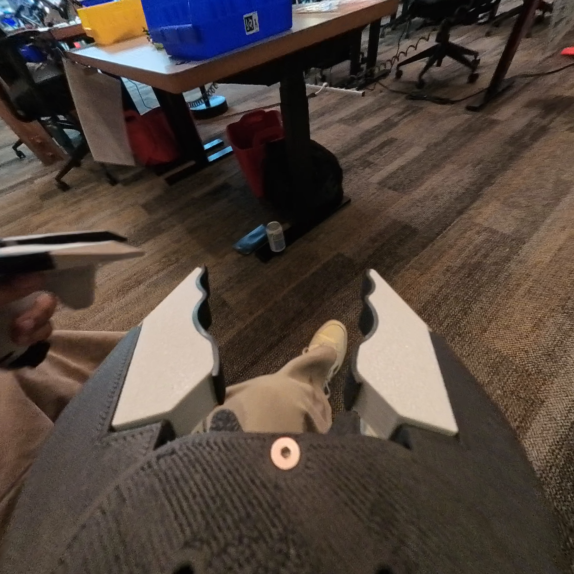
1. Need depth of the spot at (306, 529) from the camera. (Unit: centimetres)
4.0 cm
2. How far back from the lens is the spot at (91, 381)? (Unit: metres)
0.068 m
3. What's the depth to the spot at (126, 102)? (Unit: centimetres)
174.1 cm
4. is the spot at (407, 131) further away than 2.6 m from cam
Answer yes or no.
no
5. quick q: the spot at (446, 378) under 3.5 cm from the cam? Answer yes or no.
no
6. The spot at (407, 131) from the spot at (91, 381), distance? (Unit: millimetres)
2041 mm
